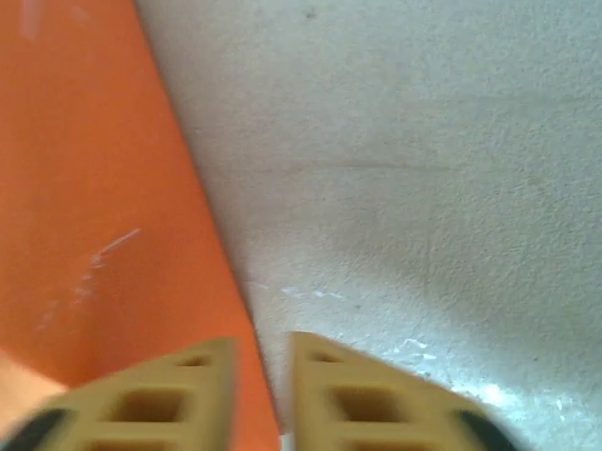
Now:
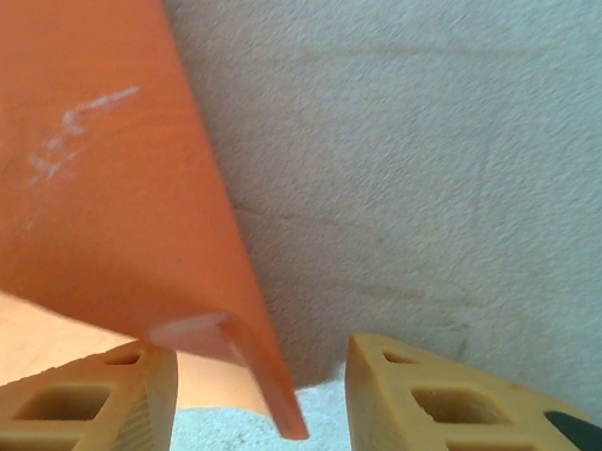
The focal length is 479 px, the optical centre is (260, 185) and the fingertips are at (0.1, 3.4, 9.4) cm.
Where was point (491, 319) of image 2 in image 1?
[446, 369]
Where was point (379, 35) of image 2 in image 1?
[345, 153]
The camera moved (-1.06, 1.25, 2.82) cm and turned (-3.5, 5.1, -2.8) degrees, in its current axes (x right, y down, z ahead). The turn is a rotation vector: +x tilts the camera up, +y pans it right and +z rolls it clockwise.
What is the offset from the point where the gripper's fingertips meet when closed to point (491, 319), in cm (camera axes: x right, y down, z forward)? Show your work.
Same point in image 1: (446, 369)
Lens distortion: small
Without the rotation = (446, 369) rotated by (3.5, -5.1, 2.8) degrees = (387, 339)
Parallax in x = 387 - 491 = -104 px
Pixels from centre = 387 - 260 = 127 px
Depth = (focal length * move right - pixels from centre * move ahead) / parallax = (479 * (-1.06) - 127 * 2.82) / (-104) = (-507.74 - 358.14) / (-104) = -865.88 / (-104) = 8.3 cm
Right of the camera = (x - centre x) * depth / focal length = (491 - 260) * 8.3 / 479 = 4.0 cm
Down from the camera = (y - centre y) * depth / focal length = (319 - 185) * 8.3 / 479 = 2.3 cm
From the fingertips = (right, down, depth) - fingertips = (4.0, 2.3, 8.3) - (0.1, 3.4, 9.4) = (3.9, -1.1, -1.1) cm
Between the fingers? maybe
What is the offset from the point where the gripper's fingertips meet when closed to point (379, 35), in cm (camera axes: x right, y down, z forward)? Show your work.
Same point in image 1: (345, 153)
Lens distortion: small
Without the rotation = (345, 153) rotated by (3.5, -5.1, 2.8) degrees = (304, 127)
Parallax in y = 127 - 35 = 92 px
Pixels from centre = 127 - 185 = -58 px
Depth = (focal length * move down - pixels from centre * move ahead) / parallax = (479 * 1.25 - (-58) * 2.82) / 92 = (598.75 - (-163.56)) / 92 = 762.31 / 92 = 8.3 cm
Right of the camera = (x - centre x) * depth / focal length = (379 - 260) * 8.3 / 479 = 2.1 cm
Down from the camera = (y - centre y) * depth / focal length = (35 - 185) * 8.3 / 479 = -2.6 cm
From the fingertips = (right, down, depth) - fingertips = (2.1, -2.6, 8.3) - (0.1, 3.4, 9.4) = (2.0, -6.0, -1.1) cm
Between the fingers? no
